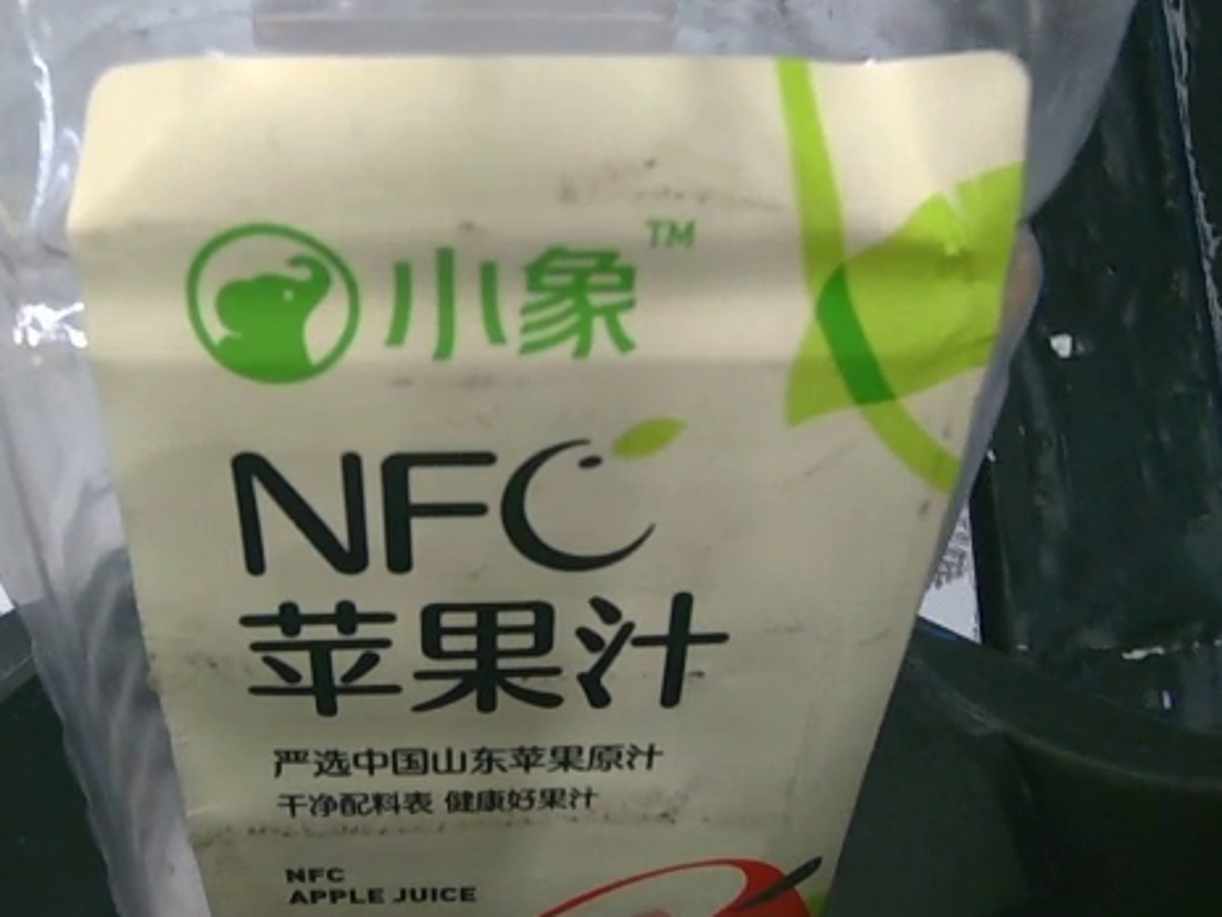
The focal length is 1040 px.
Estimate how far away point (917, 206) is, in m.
0.053
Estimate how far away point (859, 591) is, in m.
0.066
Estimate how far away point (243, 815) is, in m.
0.073
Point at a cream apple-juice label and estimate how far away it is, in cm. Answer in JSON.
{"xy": [543, 386], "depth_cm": 5.6}
